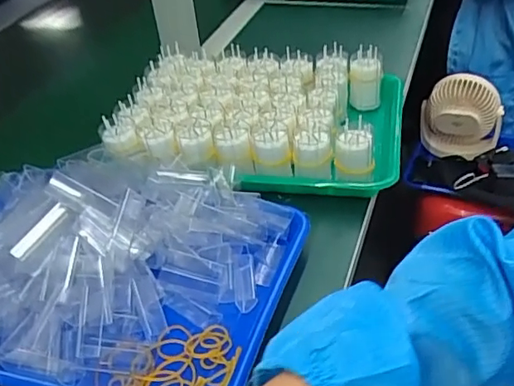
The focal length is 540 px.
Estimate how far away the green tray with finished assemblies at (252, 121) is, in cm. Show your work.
Edge pixels: (102, 119), (400, 134)
Actual span ~ 35.3 cm
Apparent span = sqrt((400 - 102)**2 + (134 - 119)**2) = 298 px
Distance = focal length * actual span / apparent span = 540 * 35.3 / 298 = 64.0 cm
